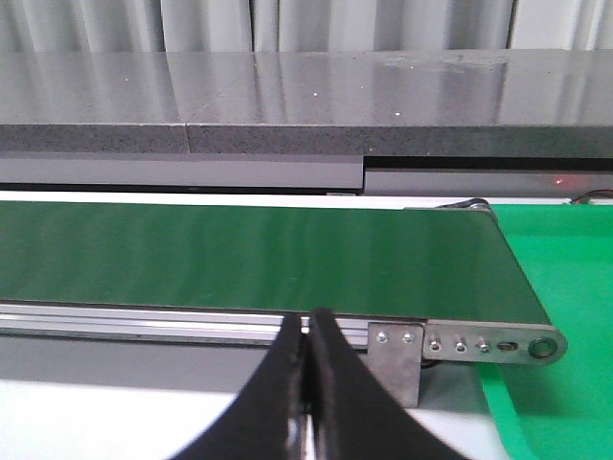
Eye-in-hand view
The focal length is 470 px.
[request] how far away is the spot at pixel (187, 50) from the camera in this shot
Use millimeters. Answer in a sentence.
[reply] From the viewpoint of this photo, the spot at pixel (187, 50) is 1210 millimeters away.
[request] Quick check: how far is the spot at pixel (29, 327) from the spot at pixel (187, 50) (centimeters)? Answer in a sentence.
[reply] Measured in 3D, the distance from the spot at pixel (29, 327) to the spot at pixel (187, 50) is 103 centimeters.
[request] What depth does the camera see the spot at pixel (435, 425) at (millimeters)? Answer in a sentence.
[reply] The camera is separated from the spot at pixel (435, 425) by 304 millimeters.
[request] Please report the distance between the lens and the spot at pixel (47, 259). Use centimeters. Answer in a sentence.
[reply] The range from the camera to the spot at pixel (47, 259) is 36 centimeters.
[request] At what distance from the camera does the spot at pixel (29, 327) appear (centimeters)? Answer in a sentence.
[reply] The spot at pixel (29, 327) is at a depth of 32 centimeters.
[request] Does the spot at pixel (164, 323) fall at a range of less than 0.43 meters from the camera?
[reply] yes
